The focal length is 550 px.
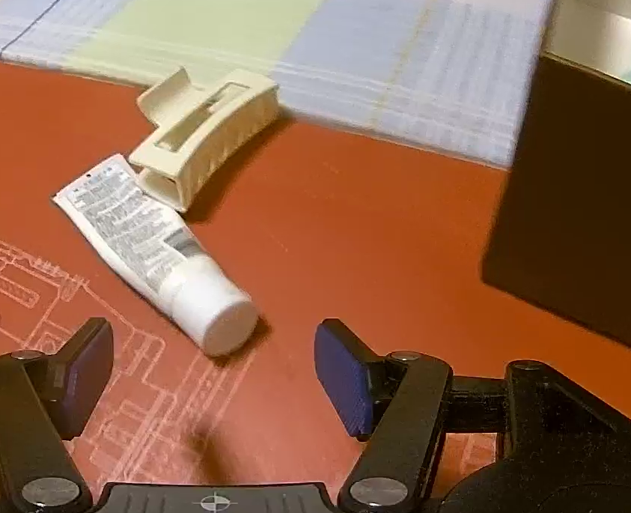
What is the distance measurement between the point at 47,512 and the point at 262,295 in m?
0.191

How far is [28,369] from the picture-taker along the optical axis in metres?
0.087

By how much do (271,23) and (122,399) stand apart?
0.254 m

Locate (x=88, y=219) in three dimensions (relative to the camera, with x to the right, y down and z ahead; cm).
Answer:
(-11.1, -1.7, 26.0)

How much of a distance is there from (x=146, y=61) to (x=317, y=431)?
0.256m

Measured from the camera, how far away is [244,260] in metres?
0.254

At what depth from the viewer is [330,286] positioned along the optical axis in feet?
0.800

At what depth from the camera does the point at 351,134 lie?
29.2cm

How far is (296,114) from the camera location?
0.302 metres

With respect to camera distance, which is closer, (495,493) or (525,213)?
(495,493)

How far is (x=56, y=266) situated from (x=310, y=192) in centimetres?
13.1

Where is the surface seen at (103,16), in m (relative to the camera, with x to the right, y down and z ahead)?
(-0.155, -0.179, 0.372)

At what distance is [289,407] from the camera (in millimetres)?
216

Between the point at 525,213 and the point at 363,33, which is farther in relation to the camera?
the point at 363,33

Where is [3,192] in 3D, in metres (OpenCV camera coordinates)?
(-0.178, -0.034, 0.286)

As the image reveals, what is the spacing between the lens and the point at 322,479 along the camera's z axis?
0.199 metres

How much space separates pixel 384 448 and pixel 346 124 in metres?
0.240

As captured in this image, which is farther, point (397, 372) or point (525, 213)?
point (525, 213)

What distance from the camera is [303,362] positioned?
22.6 cm

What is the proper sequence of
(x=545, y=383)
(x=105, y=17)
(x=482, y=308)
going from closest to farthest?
(x=545, y=383) → (x=482, y=308) → (x=105, y=17)

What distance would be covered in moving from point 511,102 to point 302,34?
0.138 meters

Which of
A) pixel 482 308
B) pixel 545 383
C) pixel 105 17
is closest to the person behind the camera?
pixel 545 383

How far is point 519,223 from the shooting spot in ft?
0.648
